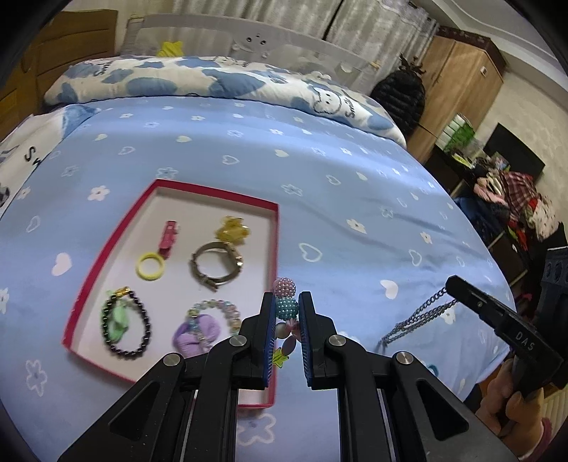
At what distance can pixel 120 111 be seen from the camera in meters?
0.464

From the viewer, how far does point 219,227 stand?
0.311m

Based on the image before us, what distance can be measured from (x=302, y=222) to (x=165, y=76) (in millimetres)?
843

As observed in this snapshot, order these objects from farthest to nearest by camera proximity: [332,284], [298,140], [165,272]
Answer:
[298,140]
[332,284]
[165,272]

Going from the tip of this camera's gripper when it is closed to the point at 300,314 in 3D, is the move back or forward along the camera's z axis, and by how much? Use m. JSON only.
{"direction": "back", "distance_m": 0.027}

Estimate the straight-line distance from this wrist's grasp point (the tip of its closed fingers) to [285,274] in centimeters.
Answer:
16.1

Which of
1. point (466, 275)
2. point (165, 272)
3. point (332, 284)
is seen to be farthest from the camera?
point (466, 275)

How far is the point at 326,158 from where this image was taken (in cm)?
59.5

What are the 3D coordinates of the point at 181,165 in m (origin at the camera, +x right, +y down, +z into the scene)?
(-0.209, -0.154, 0.379)

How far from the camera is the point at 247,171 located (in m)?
0.427

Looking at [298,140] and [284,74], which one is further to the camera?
[284,74]

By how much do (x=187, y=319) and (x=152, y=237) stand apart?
134 millimetres

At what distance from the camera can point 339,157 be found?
0.633m

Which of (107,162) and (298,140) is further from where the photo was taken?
(298,140)

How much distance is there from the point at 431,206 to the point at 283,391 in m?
0.781

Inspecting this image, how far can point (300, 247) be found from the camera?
33.5cm

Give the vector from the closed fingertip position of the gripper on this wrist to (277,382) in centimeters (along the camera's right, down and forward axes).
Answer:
(-0.9, 10.5, 5.8)

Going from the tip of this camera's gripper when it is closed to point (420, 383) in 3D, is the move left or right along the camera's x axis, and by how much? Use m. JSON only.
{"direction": "right", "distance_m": 0.044}

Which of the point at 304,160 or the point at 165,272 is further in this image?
the point at 304,160

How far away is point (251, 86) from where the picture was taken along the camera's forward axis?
75.0 centimetres

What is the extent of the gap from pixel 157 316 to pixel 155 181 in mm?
224

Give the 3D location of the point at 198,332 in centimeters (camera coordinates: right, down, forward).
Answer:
(-8.6, 8.5, 18.7)

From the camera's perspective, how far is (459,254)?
0.515 m

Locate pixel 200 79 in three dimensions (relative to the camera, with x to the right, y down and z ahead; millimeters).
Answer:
(-351, -659, 653)

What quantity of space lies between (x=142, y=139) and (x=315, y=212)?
0.444 meters

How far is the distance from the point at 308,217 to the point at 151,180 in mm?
296

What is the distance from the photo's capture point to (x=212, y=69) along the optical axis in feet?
2.302
